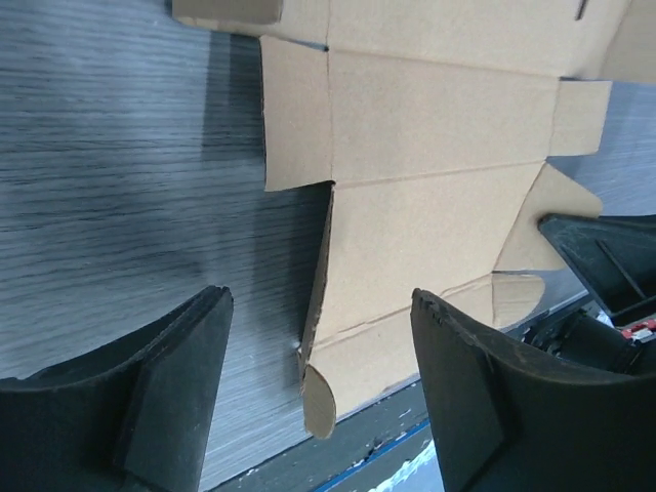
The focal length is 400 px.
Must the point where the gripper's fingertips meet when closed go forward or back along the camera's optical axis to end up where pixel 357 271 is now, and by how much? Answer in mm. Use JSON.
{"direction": "forward", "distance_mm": 52}

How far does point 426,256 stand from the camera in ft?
0.771

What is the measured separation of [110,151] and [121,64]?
2.4 centimetres

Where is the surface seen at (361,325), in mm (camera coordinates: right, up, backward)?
(18, -43, -224)

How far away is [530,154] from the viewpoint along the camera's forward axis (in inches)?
9.92

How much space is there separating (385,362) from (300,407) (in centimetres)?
6.0

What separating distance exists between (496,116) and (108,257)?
7.94 inches

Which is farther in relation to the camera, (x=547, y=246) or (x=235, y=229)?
(x=547, y=246)

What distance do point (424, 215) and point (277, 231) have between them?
89mm

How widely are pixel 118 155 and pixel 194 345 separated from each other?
2.36 inches

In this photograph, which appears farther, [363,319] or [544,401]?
[363,319]

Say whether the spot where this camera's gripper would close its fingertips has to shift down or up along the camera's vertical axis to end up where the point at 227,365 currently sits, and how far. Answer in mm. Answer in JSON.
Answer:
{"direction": "down", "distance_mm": 34}

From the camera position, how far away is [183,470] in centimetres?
10.1

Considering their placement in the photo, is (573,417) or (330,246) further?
(330,246)

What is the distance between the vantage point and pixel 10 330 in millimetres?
119

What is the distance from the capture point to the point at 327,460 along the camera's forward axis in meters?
0.273

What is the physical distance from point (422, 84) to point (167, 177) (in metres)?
0.117

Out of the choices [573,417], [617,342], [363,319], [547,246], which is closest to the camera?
[573,417]

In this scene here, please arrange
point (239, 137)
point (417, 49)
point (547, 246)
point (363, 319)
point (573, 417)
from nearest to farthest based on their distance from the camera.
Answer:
point (573, 417)
point (239, 137)
point (417, 49)
point (363, 319)
point (547, 246)

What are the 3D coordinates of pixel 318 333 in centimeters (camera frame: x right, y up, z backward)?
(-0.5, -4.4, -20.6)

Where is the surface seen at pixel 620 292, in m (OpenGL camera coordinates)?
(0.198, -0.030, -0.270)

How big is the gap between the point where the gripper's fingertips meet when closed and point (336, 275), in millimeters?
45

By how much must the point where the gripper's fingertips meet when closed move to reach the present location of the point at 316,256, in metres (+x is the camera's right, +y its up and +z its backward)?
(-0.003, 0.014, -0.041)

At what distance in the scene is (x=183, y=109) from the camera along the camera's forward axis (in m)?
0.123

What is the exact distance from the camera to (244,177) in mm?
145

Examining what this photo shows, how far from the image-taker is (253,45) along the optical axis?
0.420 feet

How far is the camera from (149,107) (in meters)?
0.117
